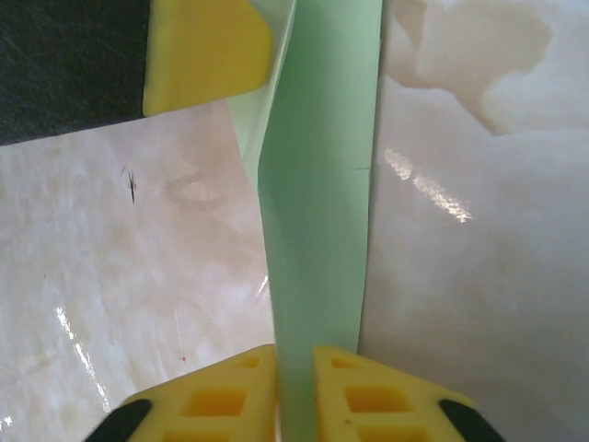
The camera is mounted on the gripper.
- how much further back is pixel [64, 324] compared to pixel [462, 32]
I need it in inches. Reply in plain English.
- 3.3 inches, approximately.
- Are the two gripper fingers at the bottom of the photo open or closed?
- Slightly open.
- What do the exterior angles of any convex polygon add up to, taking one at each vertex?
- They add up to 360 degrees.
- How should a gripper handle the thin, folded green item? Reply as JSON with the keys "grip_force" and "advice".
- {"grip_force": "light", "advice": "Pinch it gently by an edge and move slowly so it doesn't crease or tear."}
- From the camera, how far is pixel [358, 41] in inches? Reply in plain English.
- 3.9 inches, roughly.
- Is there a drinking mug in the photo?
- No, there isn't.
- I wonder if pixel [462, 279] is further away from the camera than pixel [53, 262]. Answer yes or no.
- No.
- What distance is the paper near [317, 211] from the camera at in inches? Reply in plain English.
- It's about 4.0 inches away.
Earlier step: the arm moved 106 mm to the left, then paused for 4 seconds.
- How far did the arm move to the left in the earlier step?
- 106 mm
